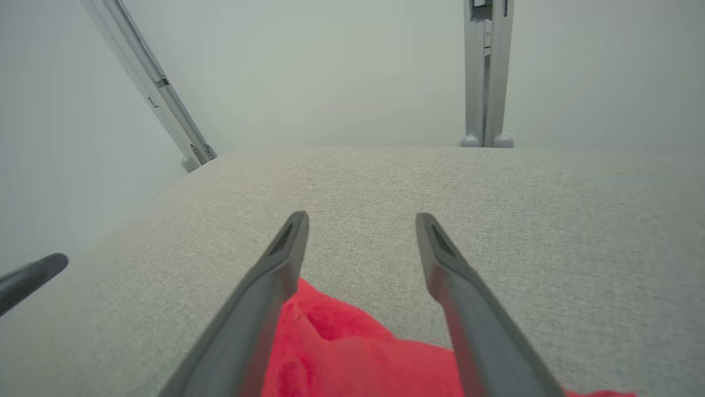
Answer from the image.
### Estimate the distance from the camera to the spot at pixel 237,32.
68.8 cm

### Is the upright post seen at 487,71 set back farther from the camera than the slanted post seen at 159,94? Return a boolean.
false

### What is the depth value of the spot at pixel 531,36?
46.2 cm

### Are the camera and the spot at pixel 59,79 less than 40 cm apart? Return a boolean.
false

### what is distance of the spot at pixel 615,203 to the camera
21.7 cm

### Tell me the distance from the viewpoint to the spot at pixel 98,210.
76.7 cm

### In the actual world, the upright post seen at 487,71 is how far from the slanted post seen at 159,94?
95.9 cm

